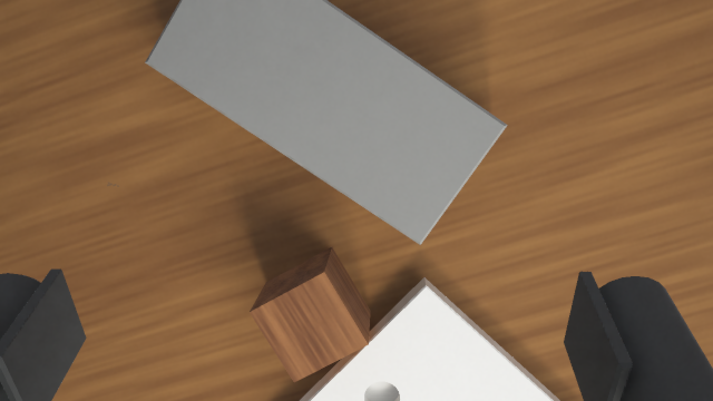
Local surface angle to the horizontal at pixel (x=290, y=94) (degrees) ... 0
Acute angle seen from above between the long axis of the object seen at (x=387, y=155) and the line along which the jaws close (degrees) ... 34
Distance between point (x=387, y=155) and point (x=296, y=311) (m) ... 0.06
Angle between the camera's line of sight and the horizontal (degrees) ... 78
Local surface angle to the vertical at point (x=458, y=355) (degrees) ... 90
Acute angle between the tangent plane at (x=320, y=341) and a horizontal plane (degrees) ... 0
